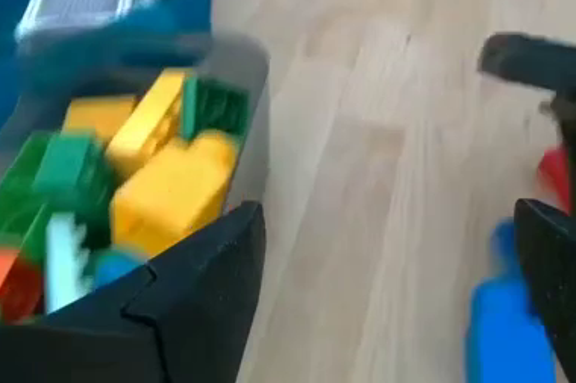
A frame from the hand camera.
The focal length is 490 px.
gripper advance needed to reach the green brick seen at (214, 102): 6.0 inches.
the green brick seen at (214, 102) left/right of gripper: Left.
